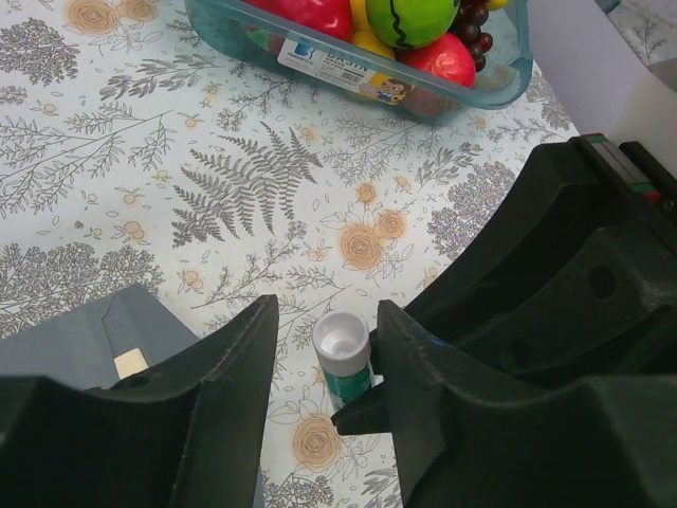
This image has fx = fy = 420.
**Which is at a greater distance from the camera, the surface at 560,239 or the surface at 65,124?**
surface at 65,124

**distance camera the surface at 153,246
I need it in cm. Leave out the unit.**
32.7

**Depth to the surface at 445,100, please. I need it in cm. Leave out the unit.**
40.4

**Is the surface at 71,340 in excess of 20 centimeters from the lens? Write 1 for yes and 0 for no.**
1

